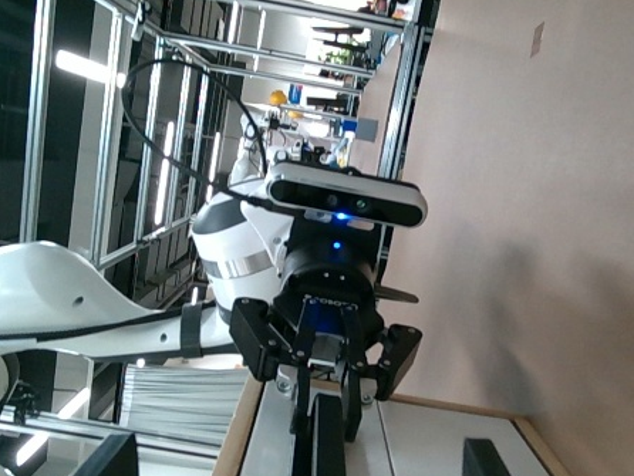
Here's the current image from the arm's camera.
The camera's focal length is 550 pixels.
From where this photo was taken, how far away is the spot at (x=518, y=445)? 35.8 cm
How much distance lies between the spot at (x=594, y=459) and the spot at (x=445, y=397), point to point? 31.7 cm
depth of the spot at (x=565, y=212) 39.3 cm
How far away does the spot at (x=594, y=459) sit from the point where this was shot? 30.1 cm
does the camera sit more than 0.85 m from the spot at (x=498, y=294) nope
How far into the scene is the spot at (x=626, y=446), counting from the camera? 27.5 cm
